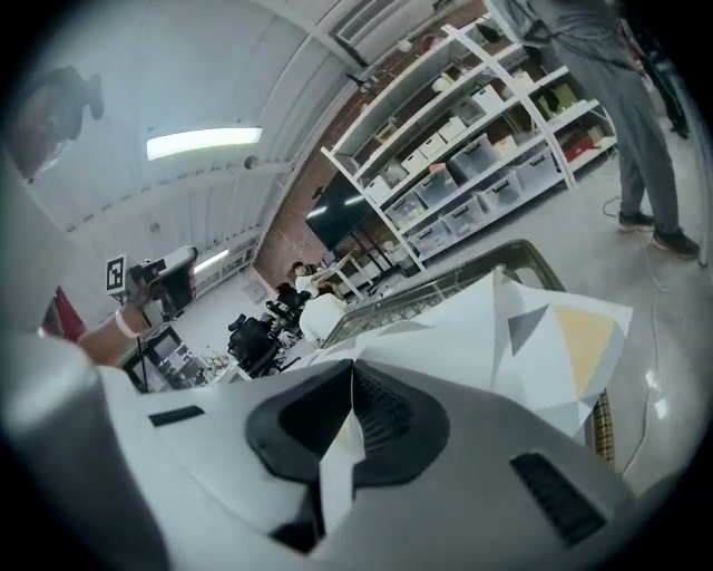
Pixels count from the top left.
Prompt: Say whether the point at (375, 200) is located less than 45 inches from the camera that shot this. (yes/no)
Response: No.

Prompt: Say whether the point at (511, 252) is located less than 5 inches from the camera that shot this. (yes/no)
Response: No.

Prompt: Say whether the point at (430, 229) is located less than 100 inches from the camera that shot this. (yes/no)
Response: Yes.

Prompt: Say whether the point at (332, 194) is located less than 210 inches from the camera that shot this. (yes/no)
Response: Yes.

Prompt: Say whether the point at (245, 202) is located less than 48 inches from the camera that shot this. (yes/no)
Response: No.

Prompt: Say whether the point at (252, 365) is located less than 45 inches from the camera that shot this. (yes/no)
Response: No.

